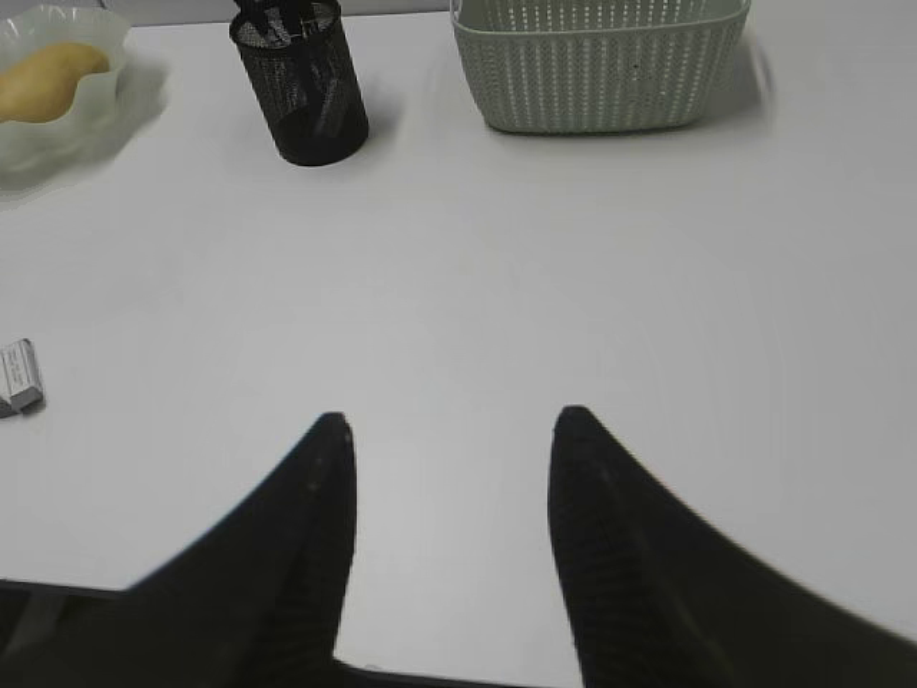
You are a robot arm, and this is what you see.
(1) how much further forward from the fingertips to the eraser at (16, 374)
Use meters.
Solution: About 0.285 m along the axis.
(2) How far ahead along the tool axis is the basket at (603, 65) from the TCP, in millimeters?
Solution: Still 381 mm.
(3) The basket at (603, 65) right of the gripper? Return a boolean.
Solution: True
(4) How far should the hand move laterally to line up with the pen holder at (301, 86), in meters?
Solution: Best guess: 0.097 m to the left.
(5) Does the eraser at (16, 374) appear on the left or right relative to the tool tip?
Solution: Left, no doubt.
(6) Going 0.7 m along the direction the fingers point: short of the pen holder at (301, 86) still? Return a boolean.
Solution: False
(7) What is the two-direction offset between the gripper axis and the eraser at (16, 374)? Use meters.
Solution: Go 0.261 m to the left and 0.137 m down.
